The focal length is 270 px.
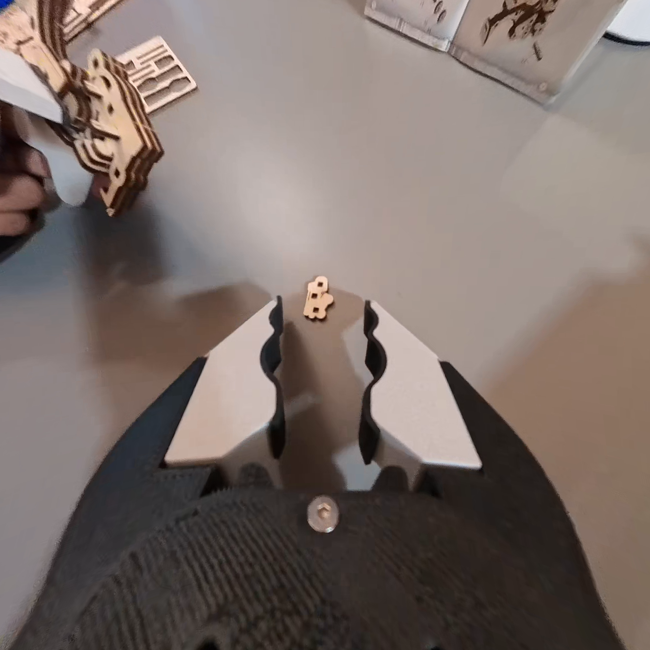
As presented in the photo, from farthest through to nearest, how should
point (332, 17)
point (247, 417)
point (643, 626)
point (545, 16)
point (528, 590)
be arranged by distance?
1. point (332, 17)
2. point (545, 16)
3. point (643, 626)
4. point (247, 417)
5. point (528, 590)

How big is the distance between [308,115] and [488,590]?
10.44 inches

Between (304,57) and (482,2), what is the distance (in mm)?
132

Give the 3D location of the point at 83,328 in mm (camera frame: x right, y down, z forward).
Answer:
(-157, 2, 177)

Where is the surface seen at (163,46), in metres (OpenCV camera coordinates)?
(-0.150, -0.257, 0.252)

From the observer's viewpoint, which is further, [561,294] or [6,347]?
[6,347]

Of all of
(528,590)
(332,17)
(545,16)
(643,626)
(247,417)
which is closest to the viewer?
(528,590)

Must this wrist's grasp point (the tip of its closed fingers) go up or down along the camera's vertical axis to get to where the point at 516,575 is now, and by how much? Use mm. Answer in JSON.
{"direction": "down", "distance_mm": 54}

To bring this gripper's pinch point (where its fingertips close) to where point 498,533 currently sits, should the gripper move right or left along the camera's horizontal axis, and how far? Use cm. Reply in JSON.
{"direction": "right", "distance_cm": 3.2}

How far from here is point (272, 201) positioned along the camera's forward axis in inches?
7.47

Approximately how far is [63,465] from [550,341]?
27.2cm

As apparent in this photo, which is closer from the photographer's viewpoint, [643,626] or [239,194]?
[643,626]

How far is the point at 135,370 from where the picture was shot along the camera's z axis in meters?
0.164

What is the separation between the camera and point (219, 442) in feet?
0.216

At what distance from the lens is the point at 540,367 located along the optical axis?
0.139 m

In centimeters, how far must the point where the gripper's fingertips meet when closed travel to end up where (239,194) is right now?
10.8

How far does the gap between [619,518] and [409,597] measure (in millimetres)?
143

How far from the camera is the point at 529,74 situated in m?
0.182

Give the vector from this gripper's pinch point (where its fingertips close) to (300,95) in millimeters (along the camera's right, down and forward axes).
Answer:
(-20, -168, 64)

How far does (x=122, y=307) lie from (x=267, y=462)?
0.137 meters

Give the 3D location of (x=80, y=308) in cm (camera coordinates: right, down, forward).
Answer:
(-16.3, -1.1, 18.2)

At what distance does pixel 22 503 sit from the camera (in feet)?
0.486

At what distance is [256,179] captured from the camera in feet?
0.646

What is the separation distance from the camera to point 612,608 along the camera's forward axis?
109 mm

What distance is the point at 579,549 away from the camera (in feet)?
0.160

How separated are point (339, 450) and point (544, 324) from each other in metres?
0.126

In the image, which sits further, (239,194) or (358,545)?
(239,194)
